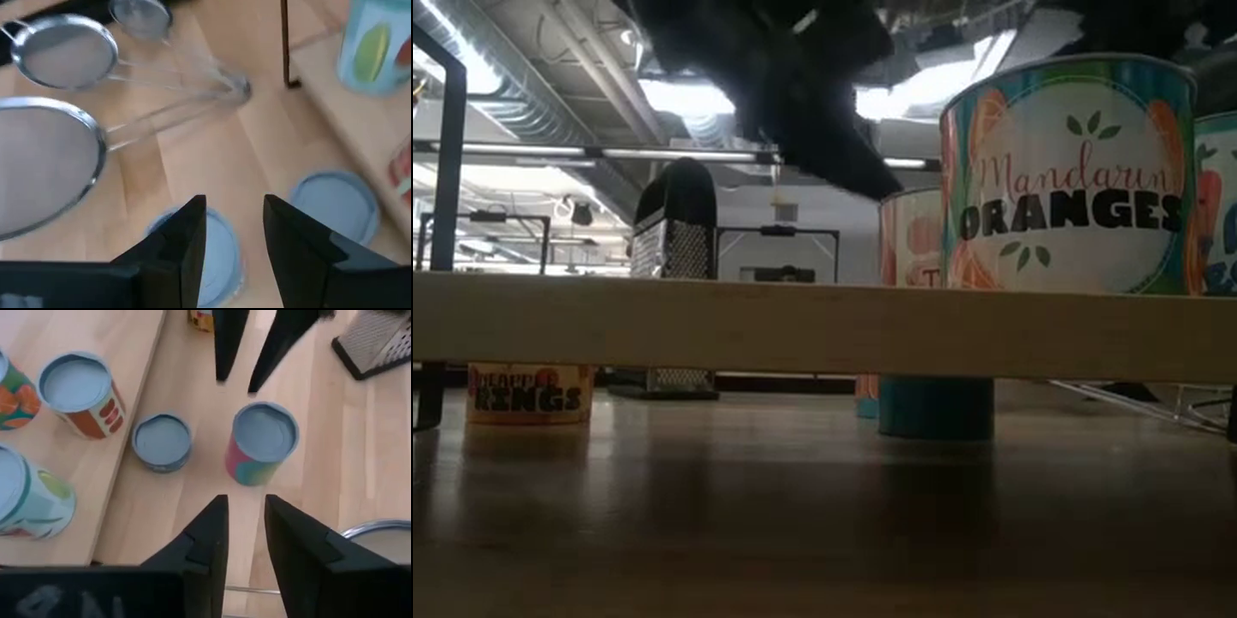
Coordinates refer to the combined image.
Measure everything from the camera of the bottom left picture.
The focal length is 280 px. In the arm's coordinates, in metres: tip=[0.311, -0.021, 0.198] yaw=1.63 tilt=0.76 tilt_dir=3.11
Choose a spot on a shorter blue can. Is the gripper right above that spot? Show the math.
Shorter blue can: pixel (163, 441)
Where the gripper would land: (215, 553)
Error right in the image: about -0.063 m
Error up in the image: about 0.120 m
Image right, in the arm's axes = (cos(yaw), sin(yaw)) = (cos(1.63), sin(1.63)) = (-0.059, 0.998)
Image up, in the arm's axes = (-sin(yaw), cos(yaw)) = (-0.998, -0.059)
Move = error right * image right + error up * image up = -0.063 * (-0.059, 0.998) + 0.120 * (-0.998, -0.059) = (-0.116, -0.070) m
Goal = tip + move = (0.311, -0.021) + (-0.116, -0.070) = (0.195, -0.091) m
Length of the move = sqrt((-0.116)^2 + (-0.070)^2) = 0.135 m
Lined up (within 0.02 m)? 0.135 >= 0.02, so no
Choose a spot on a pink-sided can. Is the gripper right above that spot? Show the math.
Pink-sided can: pixel (261, 443)
Where the gripper would land: (215, 553)
Error right in the image: about 0.031 m
Error up in the image: about 0.080 m
Image right, in the arm's axes = (cos(yaw), sin(yaw)) = (cos(1.63), sin(1.63)) = (-0.059, 0.998)
Image up, in the arm's axes = (-sin(yaw), cos(yaw)) = (-0.998, -0.059)
Move = error right * image right + error up * image up = 0.031 * (-0.059, 0.998) + 0.080 * (-0.998, -0.059) = (-0.082, 0.026) m
Goal = tip + move = (0.311, -0.021) + (-0.082, 0.026) = (0.229, 0.005) m
Length of the move = sqrt((-0.082)^2 + 0.026^2) = 0.086 m
Lined up (within 0.02 m)? 0.086 >= 0.02, so no
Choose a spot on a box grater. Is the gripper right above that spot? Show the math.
Box grater: pixel (387, 338)
Where the gripper would land: (215, 553)
Error right in the image: about 0.207 m
Error up in the image: about 0.254 m
Image right, in the arm's axes = (cos(yaw), sin(yaw)) = (cos(1.63), sin(1.63)) = (-0.059, 0.998)
Image up, in the arm's axes = (-sin(yaw), cos(yaw)) = (-0.998, -0.059)
Move = error right * image right + error up * image up = 0.207 * (-0.059, 0.998) + 0.254 * (-0.998, -0.059) = (-0.266, 0.192) m
Goal = tip + move = (0.311, -0.021) + (-0.266, 0.192) = (0.045, 0.171) m
Length of the move = sqrt((-0.266)^2 + 0.192^2) = 0.328 m
Lined up (within 0.02 m)? 0.328 >= 0.02, so no
